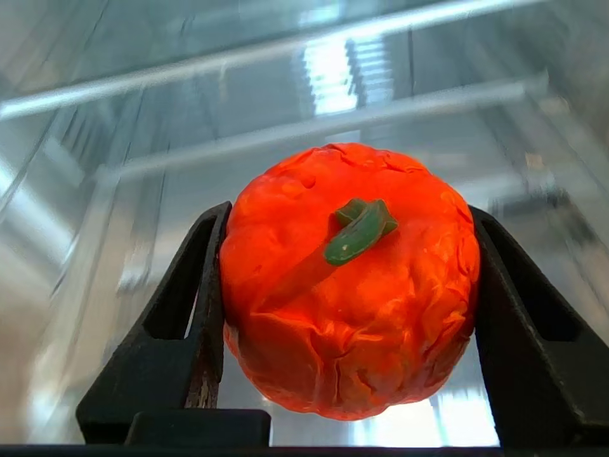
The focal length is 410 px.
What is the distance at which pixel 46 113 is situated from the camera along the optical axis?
356 millimetres

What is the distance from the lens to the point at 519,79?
1.335 feet

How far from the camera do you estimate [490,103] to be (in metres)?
0.419

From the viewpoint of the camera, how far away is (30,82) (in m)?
0.311
